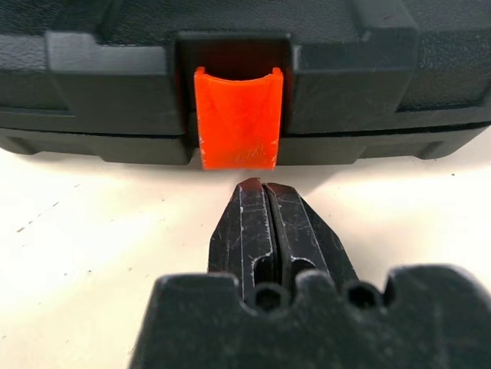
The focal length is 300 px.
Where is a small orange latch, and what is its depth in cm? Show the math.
Pixel: (239, 111)
Edges: (198, 118), (280, 118)
Apparent size = 280 - 198 = 82 px
Actual size ~ 2.4 cm
Distance = focal length * actual size / apparent size = 300 * 2.4 / 82 = 8.8 cm
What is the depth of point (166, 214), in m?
0.128
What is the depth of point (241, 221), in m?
0.079
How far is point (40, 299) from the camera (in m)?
0.111
